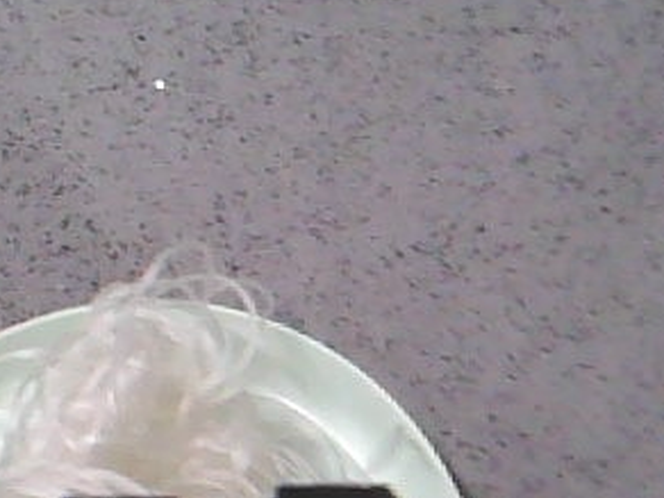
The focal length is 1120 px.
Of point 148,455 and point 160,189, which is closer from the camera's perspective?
point 148,455

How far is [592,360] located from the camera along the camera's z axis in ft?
1.087

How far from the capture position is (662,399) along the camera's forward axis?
0.325 m

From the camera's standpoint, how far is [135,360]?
1.020ft

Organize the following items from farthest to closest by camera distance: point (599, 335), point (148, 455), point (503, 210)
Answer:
point (503, 210) > point (599, 335) > point (148, 455)

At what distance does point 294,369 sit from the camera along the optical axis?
31.4 centimetres

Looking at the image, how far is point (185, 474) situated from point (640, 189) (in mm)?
171

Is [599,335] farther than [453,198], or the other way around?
[453,198]

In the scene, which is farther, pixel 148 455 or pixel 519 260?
pixel 519 260

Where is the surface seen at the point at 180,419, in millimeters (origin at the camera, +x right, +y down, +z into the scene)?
(-41, 47, 304)

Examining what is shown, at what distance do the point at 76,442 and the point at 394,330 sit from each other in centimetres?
10.0

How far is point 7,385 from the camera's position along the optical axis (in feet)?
1.040

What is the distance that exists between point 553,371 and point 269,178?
0.357 ft

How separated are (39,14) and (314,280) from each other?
15.7 centimetres

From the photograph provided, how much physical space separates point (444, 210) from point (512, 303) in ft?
0.126

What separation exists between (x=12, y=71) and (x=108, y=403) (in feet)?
0.498

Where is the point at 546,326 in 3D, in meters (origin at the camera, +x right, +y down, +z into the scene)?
(0.062, 0.023, 0.337)

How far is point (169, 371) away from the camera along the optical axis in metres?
0.310

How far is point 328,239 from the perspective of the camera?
1.161 ft

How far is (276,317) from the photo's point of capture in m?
0.337

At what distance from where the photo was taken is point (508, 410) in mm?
321

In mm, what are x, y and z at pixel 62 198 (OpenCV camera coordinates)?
(-89, -17, 365)

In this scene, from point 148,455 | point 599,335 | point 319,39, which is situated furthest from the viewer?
point 319,39
